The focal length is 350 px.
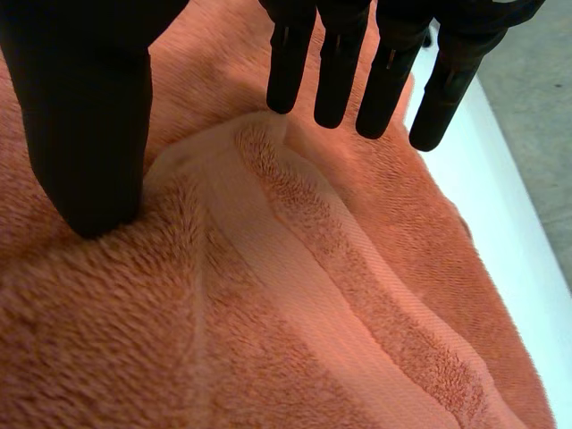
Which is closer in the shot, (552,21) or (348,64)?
(348,64)

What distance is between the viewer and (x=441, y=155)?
347 mm

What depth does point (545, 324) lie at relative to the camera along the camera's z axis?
358mm

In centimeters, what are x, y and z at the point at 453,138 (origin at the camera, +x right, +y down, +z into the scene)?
(19.4, -8.4, 39.8)

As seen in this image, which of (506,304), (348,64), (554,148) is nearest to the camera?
(348,64)

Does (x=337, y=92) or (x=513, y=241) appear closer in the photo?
(x=337, y=92)

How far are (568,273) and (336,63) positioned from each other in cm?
55.8

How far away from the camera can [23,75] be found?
6.1 cm

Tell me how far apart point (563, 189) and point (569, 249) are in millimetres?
93

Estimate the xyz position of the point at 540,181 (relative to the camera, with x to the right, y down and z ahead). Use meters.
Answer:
(0.416, -0.048, 0.563)

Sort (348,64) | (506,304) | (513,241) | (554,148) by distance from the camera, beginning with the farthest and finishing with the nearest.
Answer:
(554,148), (513,241), (506,304), (348,64)

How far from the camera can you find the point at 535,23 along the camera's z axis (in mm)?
632

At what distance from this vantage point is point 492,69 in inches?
26.50

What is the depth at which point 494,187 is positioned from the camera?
0.436 m

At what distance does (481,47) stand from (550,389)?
320mm

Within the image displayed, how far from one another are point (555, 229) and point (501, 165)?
0.437 feet

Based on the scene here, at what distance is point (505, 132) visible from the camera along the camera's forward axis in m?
0.624

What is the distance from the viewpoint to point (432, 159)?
322 mm

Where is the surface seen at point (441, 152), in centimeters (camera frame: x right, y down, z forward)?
(15.9, -5.9, 35.1)

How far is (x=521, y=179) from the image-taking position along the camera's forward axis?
1.917 ft

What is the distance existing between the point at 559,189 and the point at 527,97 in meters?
0.178

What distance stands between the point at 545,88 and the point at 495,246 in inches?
16.41

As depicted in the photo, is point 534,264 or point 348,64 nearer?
point 348,64
